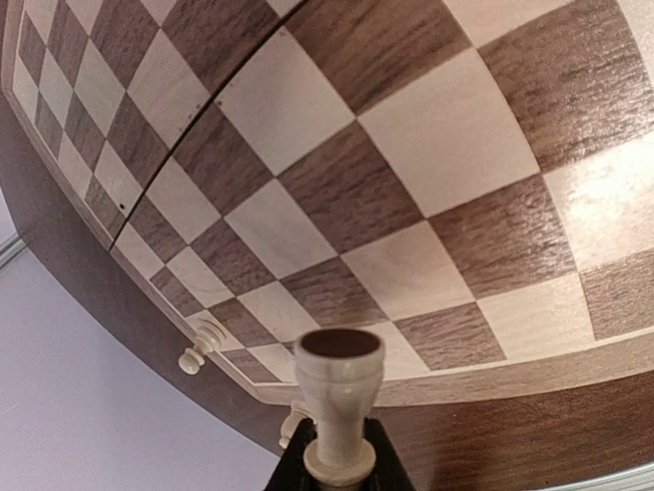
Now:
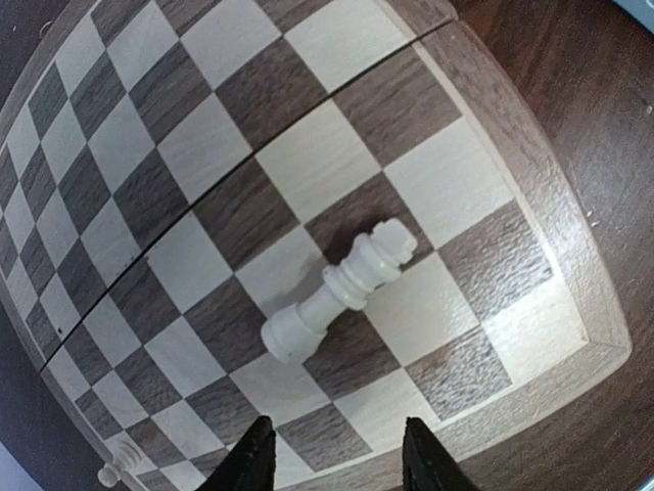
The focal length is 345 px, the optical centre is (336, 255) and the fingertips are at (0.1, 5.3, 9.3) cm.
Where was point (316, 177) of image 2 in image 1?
out of view
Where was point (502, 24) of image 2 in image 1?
out of view
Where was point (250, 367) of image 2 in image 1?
[372, 248]
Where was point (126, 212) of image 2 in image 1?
[182, 45]
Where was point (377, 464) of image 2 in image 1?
[506, 372]
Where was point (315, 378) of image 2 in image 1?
[460, 270]
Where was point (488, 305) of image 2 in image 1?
out of view
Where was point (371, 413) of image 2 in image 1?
[519, 319]
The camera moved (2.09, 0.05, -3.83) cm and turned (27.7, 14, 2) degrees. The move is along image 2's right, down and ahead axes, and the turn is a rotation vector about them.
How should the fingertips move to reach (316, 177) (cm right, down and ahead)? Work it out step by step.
In image 1: out of view, so can't triangulate
Depth by eye ≈ 10.6 cm
Right of the camera = (x - centre x) × depth / focal length = (316 - 336) × 10.6 / 345 = -0.6 cm
Down from the camera = (y - centre y) × depth / focal length = (177 - 255) × 10.6 / 345 = -2.4 cm
Offset = (right, down, depth) - fingertips = (-0.6, -2.4, 10.6) - (0.1, 5.3, 9.3) = (-0.7, -7.7, 1.3) cm
Between the fingers? no
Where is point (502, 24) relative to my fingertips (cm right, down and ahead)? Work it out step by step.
In image 1: out of view, so can't triangulate
Depth by eye ≈ 10.6 cm
Right of the camera ≈ 6.6 cm
Down from the camera ≈ -9.3 cm
Offset = (right, down, depth) - fingertips = (6.6, -9.3, 10.6) - (0.1, 5.3, 9.3) = (6.5, -14.6, 1.3) cm
Between the fingers? no
